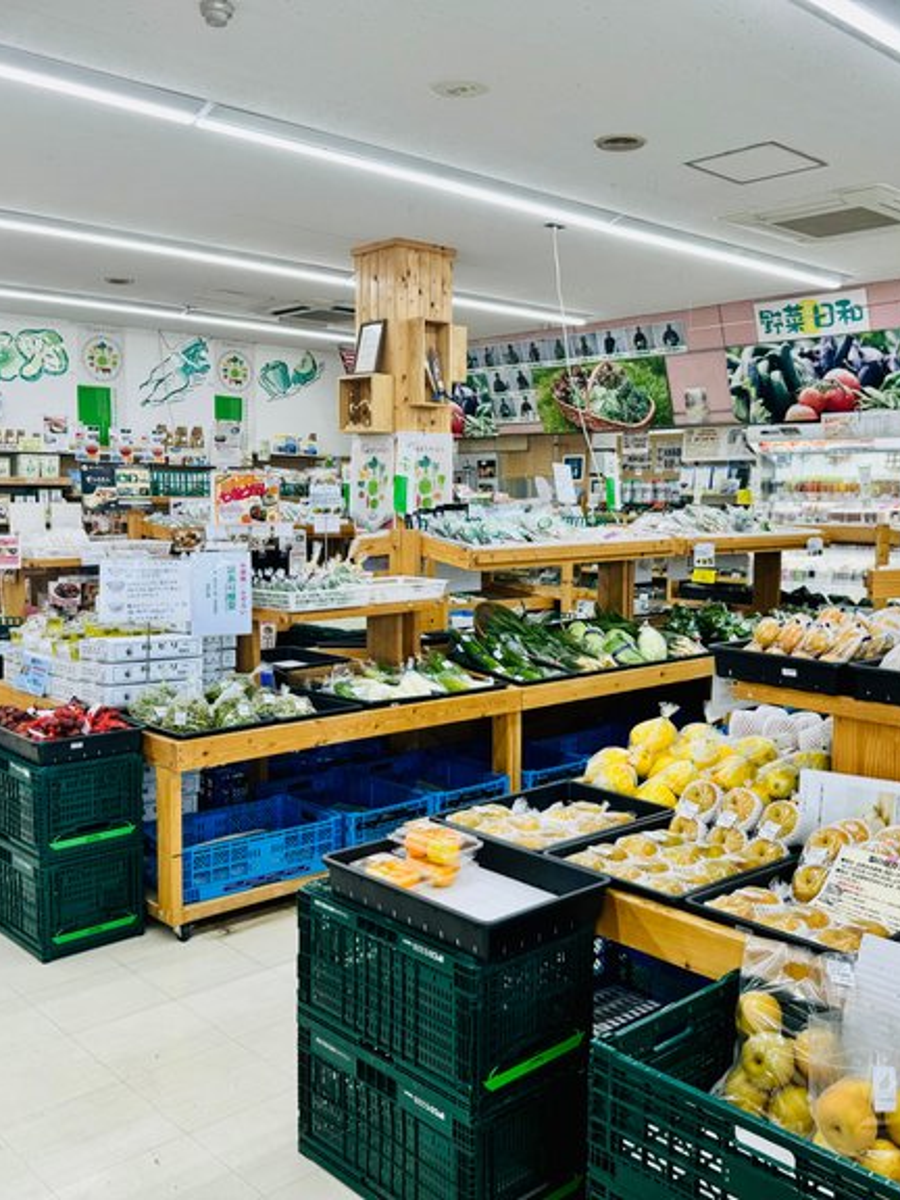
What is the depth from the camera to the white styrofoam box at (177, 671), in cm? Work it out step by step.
Opposite edges: (143, 670), (204, 668)
Physical size across the line of sight ≈ 24.4 cm
Size in the image = sqrt((204 - 143)^2 + (670 - 668)^2) = 61 px
Focal length ≈ 1120 px
Distance from the camera = focal length * physical size / size in the image = 1120 * 24.4 / 61 = 448.0 cm
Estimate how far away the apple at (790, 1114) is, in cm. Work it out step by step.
Opposite edges: (800, 1086), (800, 1136)
Physical size across the line of sight ≈ 8.5 cm
Size in the image = 1136 - 1086 = 50 px
Distance from the camera = focal length * physical size / size in the image = 1120 * 8.5 / 50 = 190.4 cm
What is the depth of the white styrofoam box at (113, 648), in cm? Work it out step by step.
Opposite edges: (78, 651), (148, 647)
Physical size across the line of sight ≈ 27.6 cm
Size in the image = sqrt((148 - 78)^2 + (651 - 647)^2) = 70 px
Distance from the camera = focal length * physical size / size in the image = 1120 * 27.6 / 70 = 441.6 cm
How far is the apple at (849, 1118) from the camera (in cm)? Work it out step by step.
Opposite edges: (852, 1077), (852, 1159)
Physical size across the line of sight ≈ 13.0 cm
Size in the image = 1159 - 1077 = 82 px
Distance from the camera = focal length * physical size / size in the image = 1120 * 13.0 / 82 = 177.6 cm
